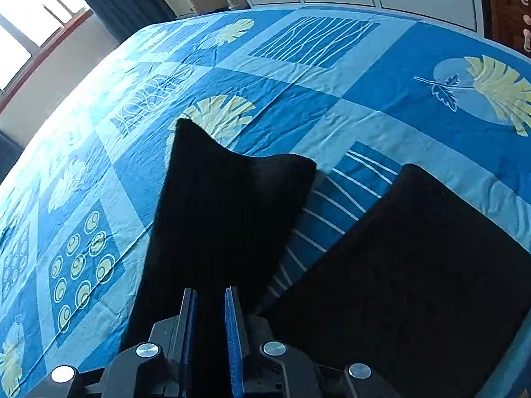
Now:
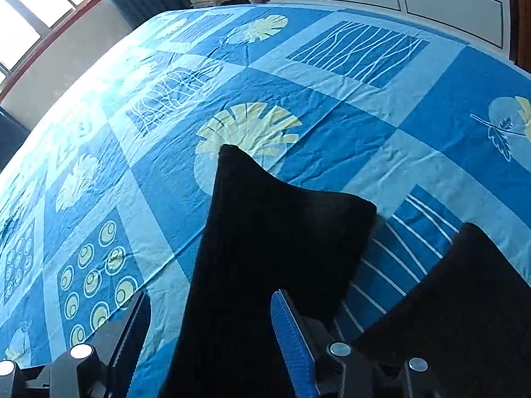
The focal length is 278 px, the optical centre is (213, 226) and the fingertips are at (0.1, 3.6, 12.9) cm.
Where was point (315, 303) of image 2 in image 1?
[258, 248]
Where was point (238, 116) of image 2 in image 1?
[203, 109]
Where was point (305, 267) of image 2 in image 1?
[247, 218]
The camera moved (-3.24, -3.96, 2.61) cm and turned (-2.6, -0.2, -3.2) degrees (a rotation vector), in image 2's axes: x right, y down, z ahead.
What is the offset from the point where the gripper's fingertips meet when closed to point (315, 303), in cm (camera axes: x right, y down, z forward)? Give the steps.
Same point in image 1: (258, 248)
Lens distortion: small
Corrected for the turn = (258, 248) rotated by (2.6, 0.2, 3.2) degrees = (258, 238)
Disparity in y = 238 - 303 = -65 px
Pixels from centre = 238 - 226 = 12 px
Depth = (focal length × move down - pixels from centre × move ahead) / disparity = (278 × (-3.96) - 12 × 2.61) / (-65) = (-1100.88 - 31.32) / (-65) = -1132.2 / (-65) = 17.4 cm
Right of the camera ≈ 6.9 cm
Down from the camera ≈ 5.2 cm
Offset = (right, down, depth) - fingertips = (6.9, 5.2, 17.4) - (0.1, 3.6, 12.9) = (6.8, 1.6, 4.5) cm
If I closed now, would that point be between the fingertips? no
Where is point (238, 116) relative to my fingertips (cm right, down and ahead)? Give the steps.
Same point in image 1: (203, 109)
Lens distortion: too large to triangulate
Estimated depth ≈ 30.5 cm
Right of the camera ≈ 2.9 cm
Down from the camera ≈ -12.7 cm
Offset = (right, down, depth) - fingertips = (2.9, -12.7, 30.5) - (0.1, 3.6, 12.9) = (2.8, -16.3, 17.6) cm
If I closed now, would that point be between the fingertips? no
